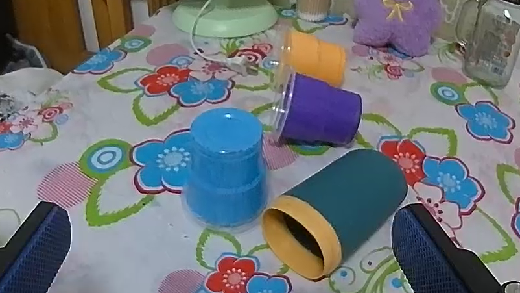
[request] Suppose a sound pulse were emitted from the camera. Which would it hit sooner, the blue cup at [224, 193] or the orange cup at [307, 55]?
[reply] the blue cup
[request] Suppose a detector swapped the horizontal pixel positions of the blue cup at [224, 193] and the orange cup at [307, 55], with x growing rightward. Would the x-value it gives the blue cup at [224, 193] be too small or too large?
[reply] too large
[request] If a tracker's offset is estimated x minus true x (rightward positive), and it put the estimate on the purple cup at [314, 110] when the truth was the blue cup at [224, 193], is the offset positive or negative?
[reply] positive
